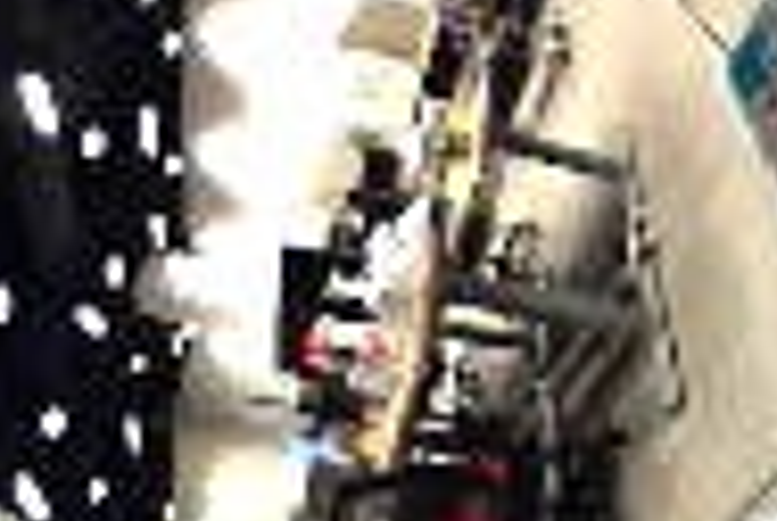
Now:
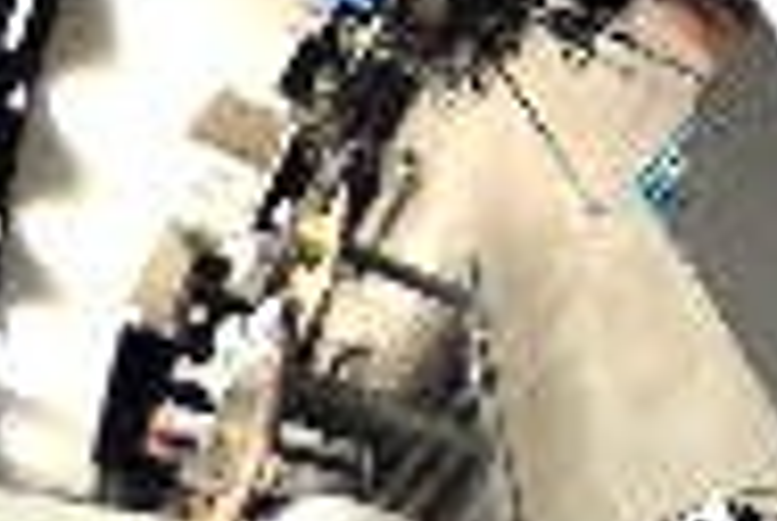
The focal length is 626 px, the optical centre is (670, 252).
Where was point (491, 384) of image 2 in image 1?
[650, 261]
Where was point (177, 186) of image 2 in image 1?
[337, 92]
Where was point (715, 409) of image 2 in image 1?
out of view
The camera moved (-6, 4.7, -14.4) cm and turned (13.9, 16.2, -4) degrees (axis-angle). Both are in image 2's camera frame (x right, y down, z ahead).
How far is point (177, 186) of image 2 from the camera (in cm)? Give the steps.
Same point in image 1: (337, 92)
Lens distortion: too large to triangulate
Depth by eye ≈ 531.7 cm
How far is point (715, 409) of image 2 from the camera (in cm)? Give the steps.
Same point in image 1: out of view, so can't triangulate
Depth by eye ≈ 150.7 cm
